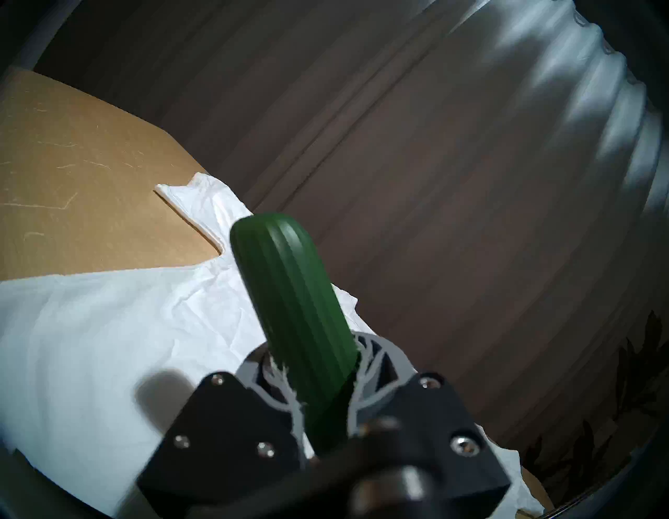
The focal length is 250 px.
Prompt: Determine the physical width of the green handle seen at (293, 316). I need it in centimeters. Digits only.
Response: 2.9

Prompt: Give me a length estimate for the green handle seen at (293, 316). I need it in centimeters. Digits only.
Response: 7.2

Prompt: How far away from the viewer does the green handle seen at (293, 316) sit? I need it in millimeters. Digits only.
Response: 87

